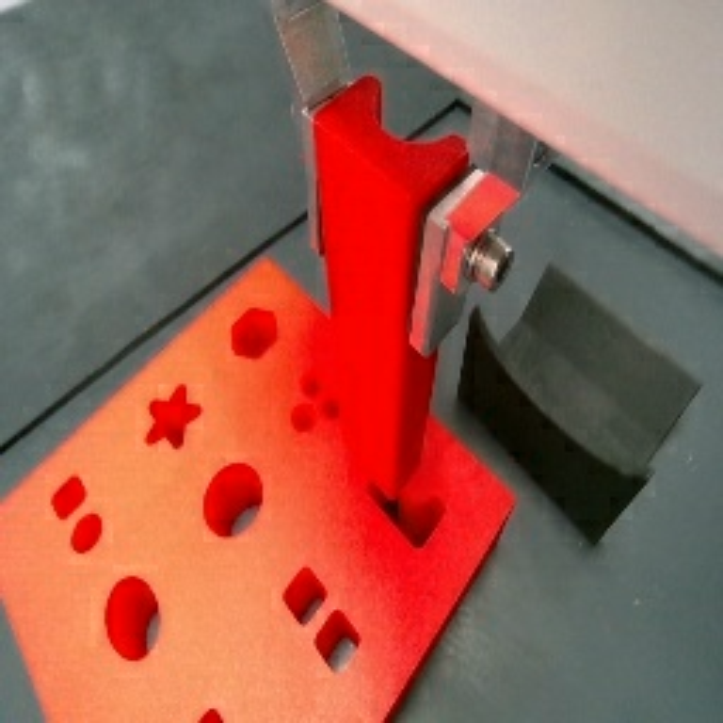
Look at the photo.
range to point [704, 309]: 366 millimeters.
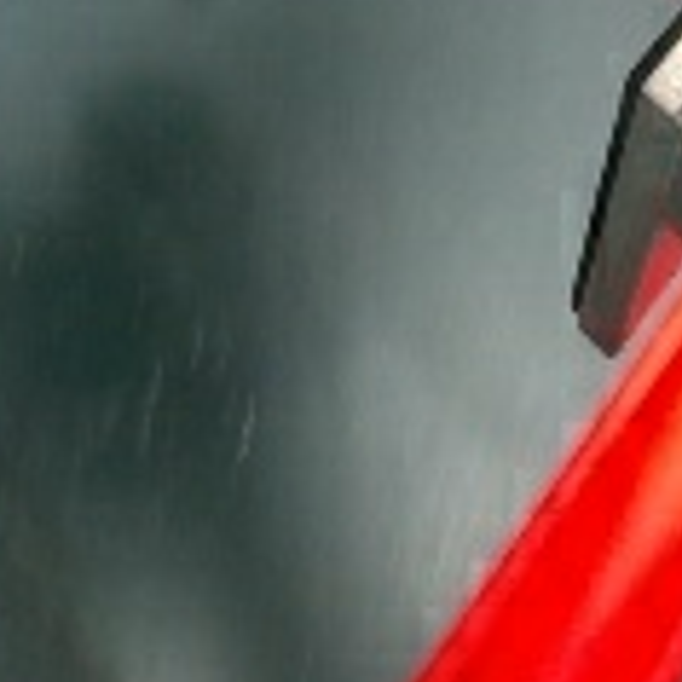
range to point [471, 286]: 239 millimeters.
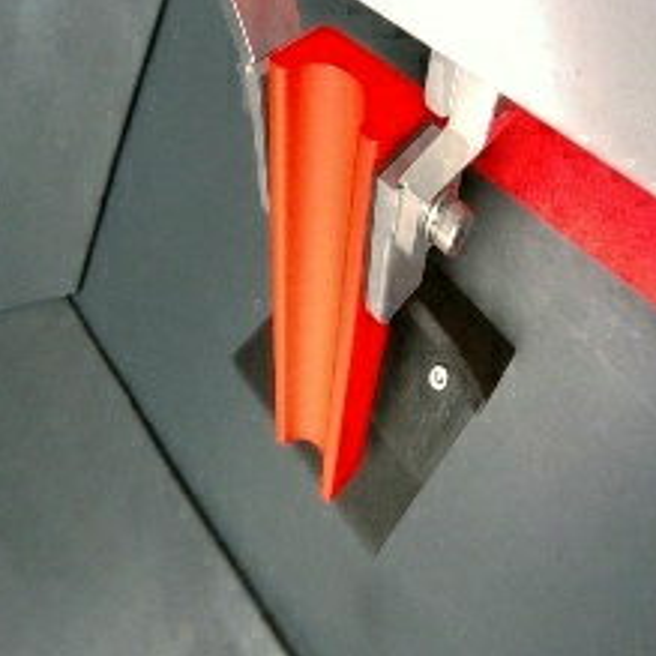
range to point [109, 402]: 387 millimeters.
